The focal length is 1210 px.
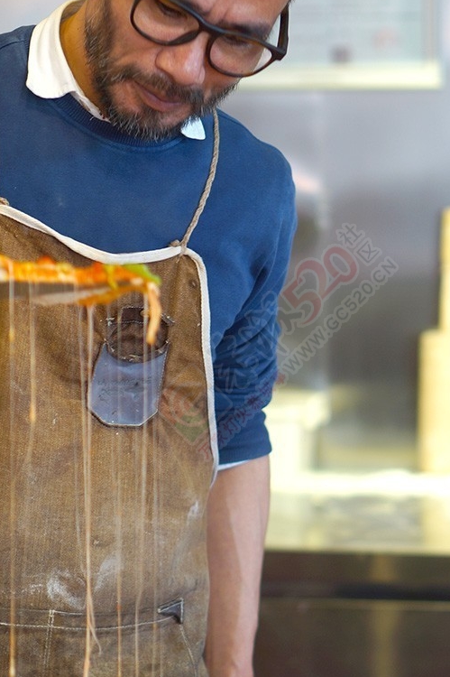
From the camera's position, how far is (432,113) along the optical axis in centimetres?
281

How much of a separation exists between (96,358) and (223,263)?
223 mm

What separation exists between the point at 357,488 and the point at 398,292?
18.8 inches

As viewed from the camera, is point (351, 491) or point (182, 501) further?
point (351, 491)

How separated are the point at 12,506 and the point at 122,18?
1.88 feet

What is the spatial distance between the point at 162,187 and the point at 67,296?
432 mm

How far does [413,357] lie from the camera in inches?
112

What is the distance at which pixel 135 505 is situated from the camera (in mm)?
1465

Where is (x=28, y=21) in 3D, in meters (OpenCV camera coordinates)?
(-0.48, -0.77, 2.95)

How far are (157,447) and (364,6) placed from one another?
1632mm

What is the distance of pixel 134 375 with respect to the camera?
1.50 m

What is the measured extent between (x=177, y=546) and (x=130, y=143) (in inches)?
20.1

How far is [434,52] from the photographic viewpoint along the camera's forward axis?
2.77 metres

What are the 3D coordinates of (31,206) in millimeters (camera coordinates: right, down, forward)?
(-237, -162, 1488)

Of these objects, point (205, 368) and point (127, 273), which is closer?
point (127, 273)

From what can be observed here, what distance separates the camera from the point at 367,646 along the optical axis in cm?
229

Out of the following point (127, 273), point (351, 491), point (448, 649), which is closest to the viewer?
point (127, 273)

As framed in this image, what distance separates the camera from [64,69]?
1508mm

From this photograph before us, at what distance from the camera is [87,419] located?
146cm

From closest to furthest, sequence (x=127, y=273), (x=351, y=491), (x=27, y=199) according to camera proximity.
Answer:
(x=127, y=273)
(x=27, y=199)
(x=351, y=491)

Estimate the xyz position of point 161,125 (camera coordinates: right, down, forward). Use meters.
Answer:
(-0.08, -0.26, 1.47)

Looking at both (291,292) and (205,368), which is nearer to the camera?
(205,368)

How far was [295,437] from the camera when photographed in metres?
2.73
